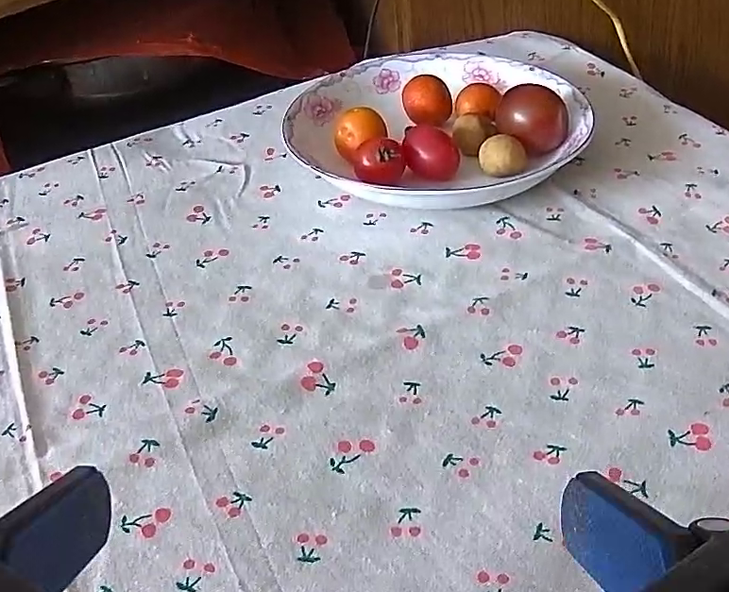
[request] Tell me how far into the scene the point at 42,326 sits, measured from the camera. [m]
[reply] about 0.318 m
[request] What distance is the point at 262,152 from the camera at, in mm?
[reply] about 437 mm
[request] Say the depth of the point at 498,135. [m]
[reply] about 0.373 m
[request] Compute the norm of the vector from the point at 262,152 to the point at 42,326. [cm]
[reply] about 18.4 cm
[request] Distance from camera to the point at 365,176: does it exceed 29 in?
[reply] no
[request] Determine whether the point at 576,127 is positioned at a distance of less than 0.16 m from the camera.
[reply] no
